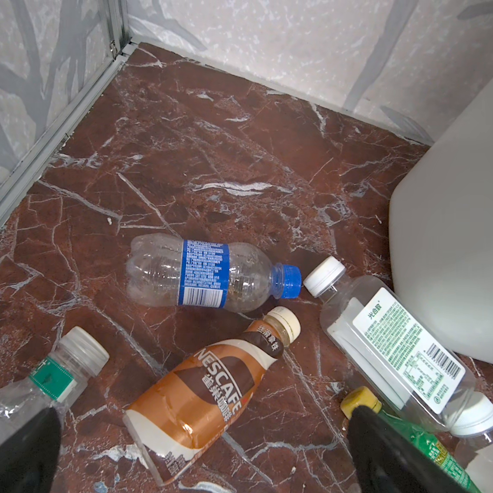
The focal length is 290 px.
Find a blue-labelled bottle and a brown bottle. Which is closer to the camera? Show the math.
Blue-labelled bottle: pixel (178, 272), depth ≈ 24.7 cm
Brown bottle: pixel (184, 413), depth ≈ 20.2 cm
Depths: 20.2 < 24.7
Closer to the camera: brown bottle
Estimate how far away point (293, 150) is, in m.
0.394
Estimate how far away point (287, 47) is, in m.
0.426
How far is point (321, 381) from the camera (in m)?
0.278
